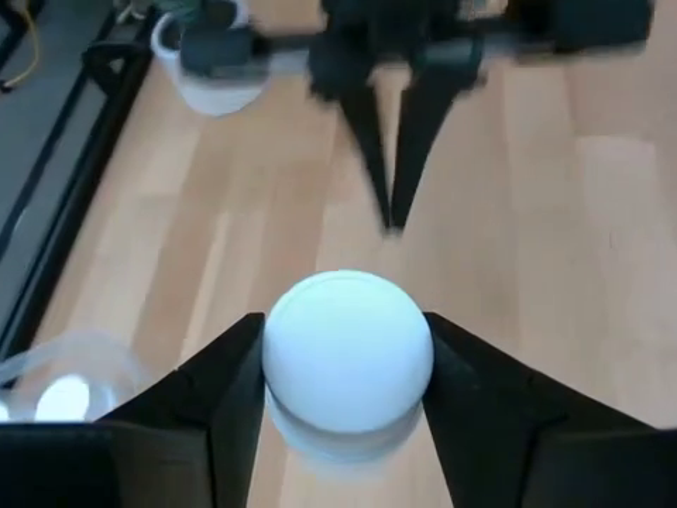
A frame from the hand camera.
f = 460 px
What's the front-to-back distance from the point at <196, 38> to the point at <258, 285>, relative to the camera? About 166 mm.
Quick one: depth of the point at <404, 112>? About 203 mm.
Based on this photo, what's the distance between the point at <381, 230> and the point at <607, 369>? About 166 mm.
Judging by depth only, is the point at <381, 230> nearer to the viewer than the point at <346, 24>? No.
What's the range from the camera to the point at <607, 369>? About 276 mm.
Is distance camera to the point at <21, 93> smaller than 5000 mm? Yes.
